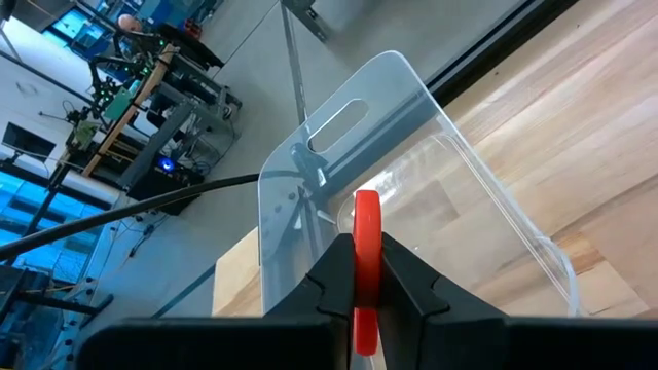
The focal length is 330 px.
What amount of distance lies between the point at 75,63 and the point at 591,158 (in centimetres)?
431.2

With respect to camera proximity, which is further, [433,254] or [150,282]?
[150,282]

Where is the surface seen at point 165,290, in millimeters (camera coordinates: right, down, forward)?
(-1319, 806, 2614)

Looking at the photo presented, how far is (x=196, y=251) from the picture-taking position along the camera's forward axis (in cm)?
254.3

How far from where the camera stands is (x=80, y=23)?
11.143ft

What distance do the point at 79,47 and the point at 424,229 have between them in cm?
432.4

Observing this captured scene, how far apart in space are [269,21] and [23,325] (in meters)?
3.711

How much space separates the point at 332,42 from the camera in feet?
8.349

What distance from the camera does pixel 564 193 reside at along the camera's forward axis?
185mm

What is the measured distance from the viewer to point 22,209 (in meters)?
3.411

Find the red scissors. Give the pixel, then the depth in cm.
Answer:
(366, 242), 9.1 cm

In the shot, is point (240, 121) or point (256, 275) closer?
point (256, 275)

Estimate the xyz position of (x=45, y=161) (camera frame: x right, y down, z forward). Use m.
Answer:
(-2.787, -0.258, 3.207)

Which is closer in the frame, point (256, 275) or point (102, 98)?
point (256, 275)

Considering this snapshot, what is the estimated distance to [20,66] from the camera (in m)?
3.009

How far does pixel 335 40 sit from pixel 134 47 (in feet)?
5.764

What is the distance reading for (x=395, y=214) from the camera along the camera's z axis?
0.263 meters

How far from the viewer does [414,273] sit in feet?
0.248

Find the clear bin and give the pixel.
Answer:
(411,153)
